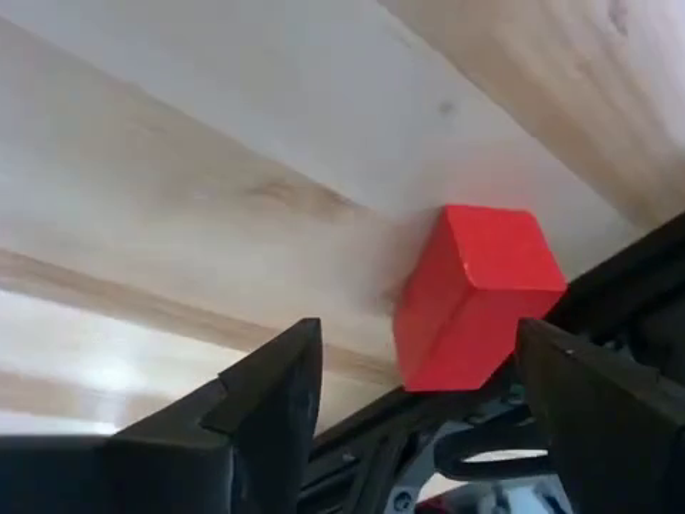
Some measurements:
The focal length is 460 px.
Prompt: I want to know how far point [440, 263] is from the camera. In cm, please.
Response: 13.3 centimeters

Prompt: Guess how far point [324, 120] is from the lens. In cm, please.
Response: 11.1 centimeters

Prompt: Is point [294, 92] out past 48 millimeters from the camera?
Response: yes

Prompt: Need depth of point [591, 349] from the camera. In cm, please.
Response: 8.4 centimeters

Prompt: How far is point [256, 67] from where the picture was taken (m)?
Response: 0.100 meters

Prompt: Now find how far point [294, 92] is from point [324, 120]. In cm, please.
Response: 1.0 centimeters

